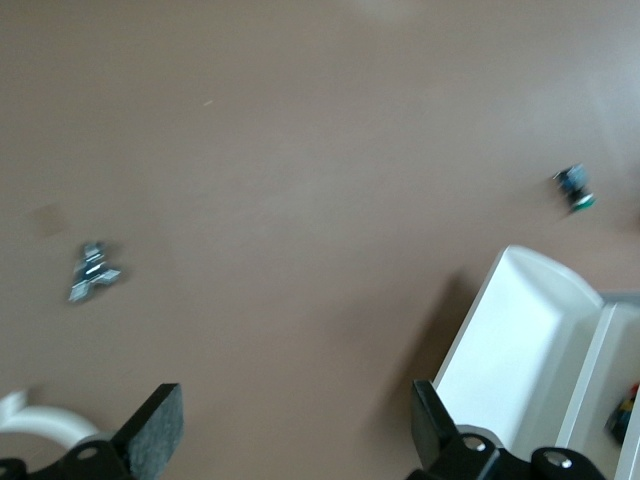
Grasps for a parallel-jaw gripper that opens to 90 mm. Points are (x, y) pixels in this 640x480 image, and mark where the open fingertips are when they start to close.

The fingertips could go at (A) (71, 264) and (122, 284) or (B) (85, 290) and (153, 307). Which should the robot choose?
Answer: A

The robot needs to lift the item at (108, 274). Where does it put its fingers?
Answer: [[68, 267], [125, 282]]

